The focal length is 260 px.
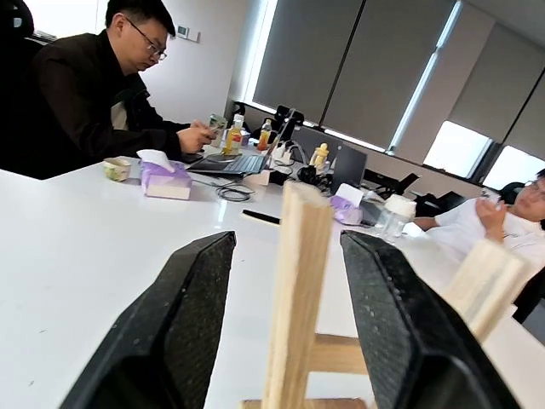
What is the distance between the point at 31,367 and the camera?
22.5 centimetres

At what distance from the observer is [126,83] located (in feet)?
2.98

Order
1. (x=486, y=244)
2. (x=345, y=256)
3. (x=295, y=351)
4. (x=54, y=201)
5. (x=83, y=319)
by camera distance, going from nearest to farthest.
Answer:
(x=345, y=256)
(x=295, y=351)
(x=486, y=244)
(x=83, y=319)
(x=54, y=201)

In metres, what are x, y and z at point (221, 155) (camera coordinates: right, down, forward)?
(-0.251, -0.277, 1.091)

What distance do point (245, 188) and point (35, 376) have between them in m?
0.70

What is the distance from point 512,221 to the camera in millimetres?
1089

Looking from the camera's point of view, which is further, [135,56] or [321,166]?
[321,166]

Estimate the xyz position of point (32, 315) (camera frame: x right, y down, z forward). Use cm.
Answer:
(-25.8, 9.8, 26.6)

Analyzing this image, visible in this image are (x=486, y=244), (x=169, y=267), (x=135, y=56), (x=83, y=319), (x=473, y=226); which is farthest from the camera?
(x=473, y=226)

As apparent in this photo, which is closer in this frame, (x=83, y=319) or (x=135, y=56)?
(x=83, y=319)

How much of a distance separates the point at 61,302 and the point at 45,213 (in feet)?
0.71

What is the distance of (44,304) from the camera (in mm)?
282

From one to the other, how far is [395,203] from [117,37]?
101.6 cm

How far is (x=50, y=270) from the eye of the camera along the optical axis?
325mm

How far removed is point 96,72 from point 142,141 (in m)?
0.28

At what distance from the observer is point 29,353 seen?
23.5cm

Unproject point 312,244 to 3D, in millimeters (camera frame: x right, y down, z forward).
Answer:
(15, 11, 122)

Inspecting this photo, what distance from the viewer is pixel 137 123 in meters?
1.03

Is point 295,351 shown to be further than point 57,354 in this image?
No

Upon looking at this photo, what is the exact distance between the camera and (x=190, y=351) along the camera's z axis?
6.2cm

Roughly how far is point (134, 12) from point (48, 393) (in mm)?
1018

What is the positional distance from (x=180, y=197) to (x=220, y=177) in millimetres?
280

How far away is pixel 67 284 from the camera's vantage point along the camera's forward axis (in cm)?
31.6
